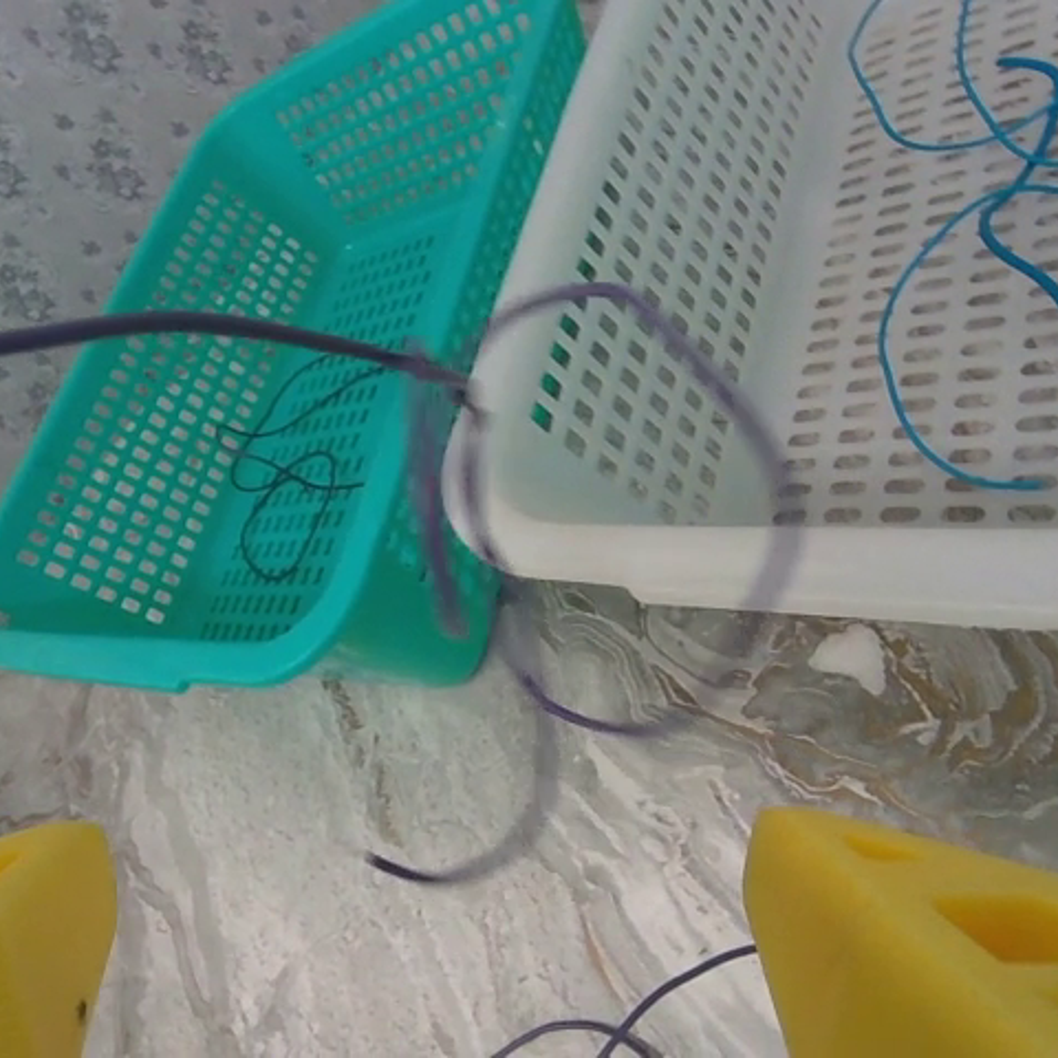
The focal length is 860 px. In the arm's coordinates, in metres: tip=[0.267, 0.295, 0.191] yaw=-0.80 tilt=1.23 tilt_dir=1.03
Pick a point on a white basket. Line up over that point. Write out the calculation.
White basket: at (721, 177)
Spot straight below the gripper: below the image
Error right in the image ≈ 0.055 m
Error up in the image ≈ 0.253 m
Image right, in the arm's axes = (cos(yaw), sin(yaw)) = (cos(-0.80), sin(-0.80)) = (0.697, -0.717)
Image up, in the arm's axes = (-sin(yaw), cos(yaw)) = (0.717, 0.697)
Move = error right × image right + error up × image up = 0.055 × (0.697, -0.717) + 0.253 × (0.717, 0.697) = (0.220, 0.137) m
Goal = tip + move = (0.267, 0.295) + (0.220, 0.137) = (0.487, 0.432) m
Distance to move = √(0.220² + 0.137²) = 0.259 m
Lined up before the move (within 0.02 m)? 0.259 ≥ 0.02, so no
